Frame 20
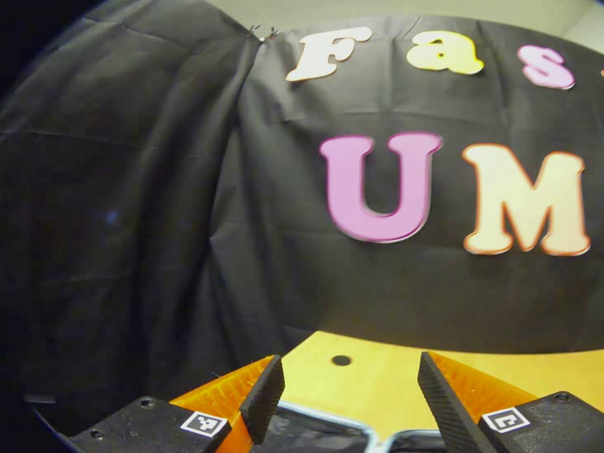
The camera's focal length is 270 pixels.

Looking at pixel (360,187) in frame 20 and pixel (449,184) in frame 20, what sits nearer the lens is pixel (449,184) in frame 20.
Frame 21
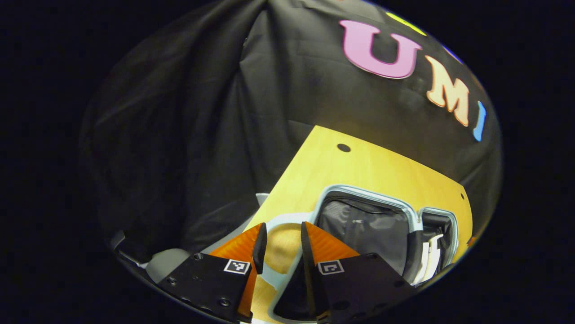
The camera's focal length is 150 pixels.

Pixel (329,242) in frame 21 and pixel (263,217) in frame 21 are nineteen centimetres apart.
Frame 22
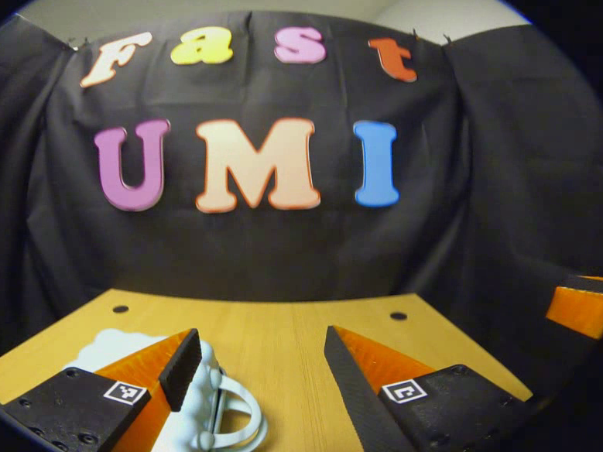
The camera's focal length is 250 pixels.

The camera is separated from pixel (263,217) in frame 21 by twenty-six centimetres.
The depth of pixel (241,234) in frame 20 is ninety centimetres.
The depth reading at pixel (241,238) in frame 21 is ten centimetres.
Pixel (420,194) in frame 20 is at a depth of sixty centimetres.
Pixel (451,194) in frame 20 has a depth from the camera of fifty-six centimetres.
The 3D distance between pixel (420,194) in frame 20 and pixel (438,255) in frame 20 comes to eighteen centimetres.
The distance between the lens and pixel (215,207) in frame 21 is sixty-seven centimetres.
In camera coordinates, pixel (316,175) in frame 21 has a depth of thirty-seven centimetres.
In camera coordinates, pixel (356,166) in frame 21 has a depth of forty-two centimetres.
